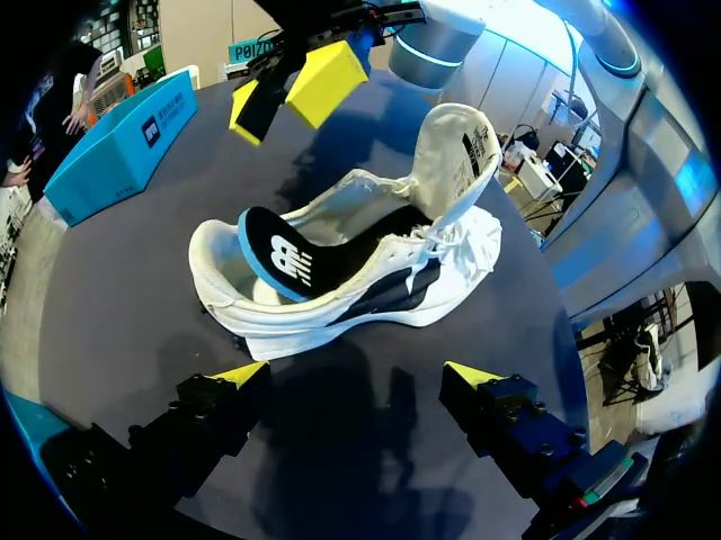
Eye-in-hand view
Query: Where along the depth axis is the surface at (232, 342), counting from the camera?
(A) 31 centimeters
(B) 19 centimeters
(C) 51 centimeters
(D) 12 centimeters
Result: B
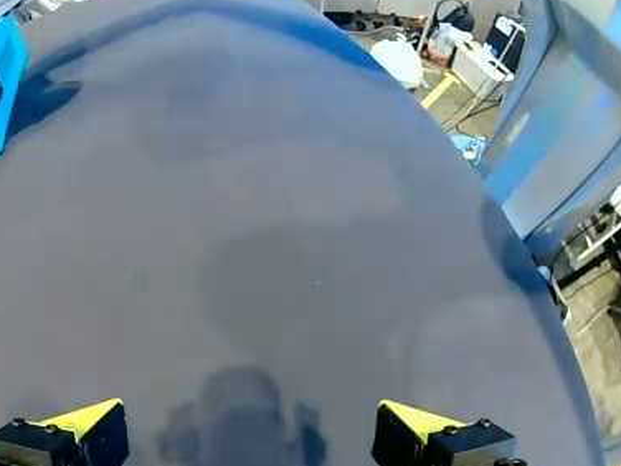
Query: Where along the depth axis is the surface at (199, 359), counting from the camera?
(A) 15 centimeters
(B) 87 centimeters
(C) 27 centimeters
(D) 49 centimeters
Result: C
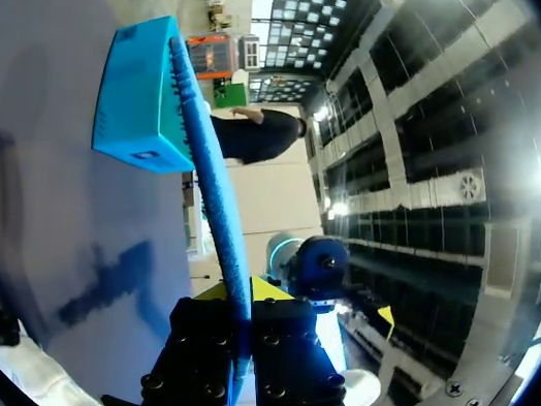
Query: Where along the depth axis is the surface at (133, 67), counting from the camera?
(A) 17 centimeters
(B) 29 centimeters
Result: B
